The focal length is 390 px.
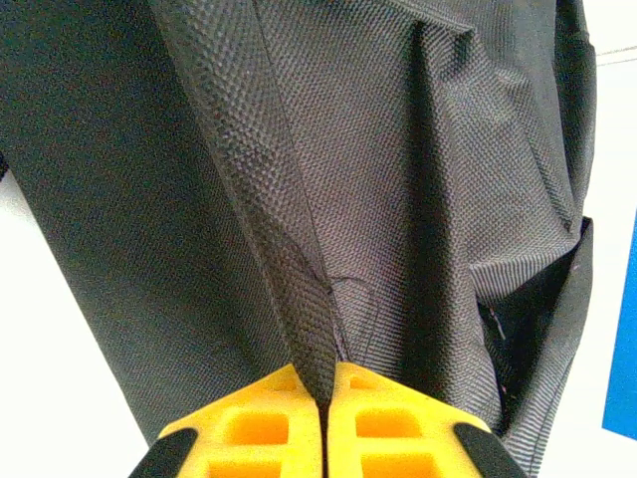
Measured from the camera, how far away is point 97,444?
0.585ft

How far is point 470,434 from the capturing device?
0.199 ft

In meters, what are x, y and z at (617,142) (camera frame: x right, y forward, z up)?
(0.529, 0.686, 0.169)

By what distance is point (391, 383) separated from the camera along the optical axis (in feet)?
0.26

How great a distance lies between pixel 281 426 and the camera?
0.231 feet

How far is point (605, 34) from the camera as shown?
67.2cm

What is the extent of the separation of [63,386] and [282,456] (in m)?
0.15

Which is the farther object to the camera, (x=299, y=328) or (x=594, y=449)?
(x=594, y=449)

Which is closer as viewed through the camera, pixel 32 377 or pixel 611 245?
pixel 32 377

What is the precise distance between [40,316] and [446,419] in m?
0.16

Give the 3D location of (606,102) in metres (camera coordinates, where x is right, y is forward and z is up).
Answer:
(0.526, 0.708, 0.249)

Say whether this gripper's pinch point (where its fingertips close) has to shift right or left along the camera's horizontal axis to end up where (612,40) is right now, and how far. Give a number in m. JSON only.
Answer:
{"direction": "right", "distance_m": 0.516}

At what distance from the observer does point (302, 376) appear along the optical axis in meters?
0.07

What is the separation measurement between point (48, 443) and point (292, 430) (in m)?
0.16

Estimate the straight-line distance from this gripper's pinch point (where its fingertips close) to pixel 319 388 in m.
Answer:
0.02

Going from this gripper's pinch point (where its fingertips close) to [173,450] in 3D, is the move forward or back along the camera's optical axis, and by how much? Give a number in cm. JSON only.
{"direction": "back", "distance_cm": 3.6}

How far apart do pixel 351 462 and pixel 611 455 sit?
77.9 cm

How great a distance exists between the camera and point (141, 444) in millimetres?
194

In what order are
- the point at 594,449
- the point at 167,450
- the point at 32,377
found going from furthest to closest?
the point at 594,449 > the point at 32,377 > the point at 167,450

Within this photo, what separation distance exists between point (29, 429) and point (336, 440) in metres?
0.16

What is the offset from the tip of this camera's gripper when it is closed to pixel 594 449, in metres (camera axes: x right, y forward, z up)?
(0.440, 0.528, -0.304)

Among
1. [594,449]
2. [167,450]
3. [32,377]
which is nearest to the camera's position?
[167,450]

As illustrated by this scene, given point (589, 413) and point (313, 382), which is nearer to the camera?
point (313, 382)

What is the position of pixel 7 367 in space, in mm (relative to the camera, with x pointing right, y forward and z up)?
(-121, 151, -50)

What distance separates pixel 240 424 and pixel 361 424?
22mm

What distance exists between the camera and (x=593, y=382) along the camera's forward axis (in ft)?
2.10

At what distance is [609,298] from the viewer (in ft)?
2.13
